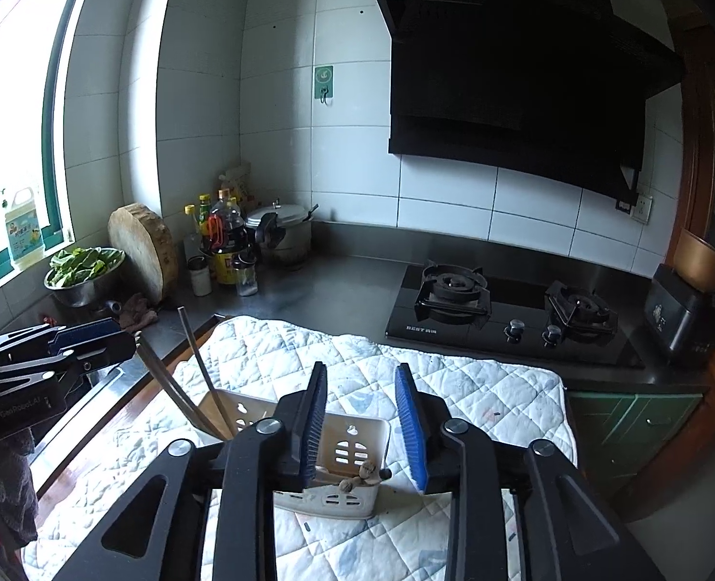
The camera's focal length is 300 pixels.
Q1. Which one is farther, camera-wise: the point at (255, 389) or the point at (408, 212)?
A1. The point at (408, 212)

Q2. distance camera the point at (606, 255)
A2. Roughly 81.2 cm

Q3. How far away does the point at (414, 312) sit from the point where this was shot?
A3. Roughly 74.9 cm

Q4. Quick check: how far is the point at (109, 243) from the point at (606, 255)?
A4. Roughly 174.4 cm

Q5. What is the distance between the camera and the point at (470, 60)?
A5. Roughly 62.8 cm

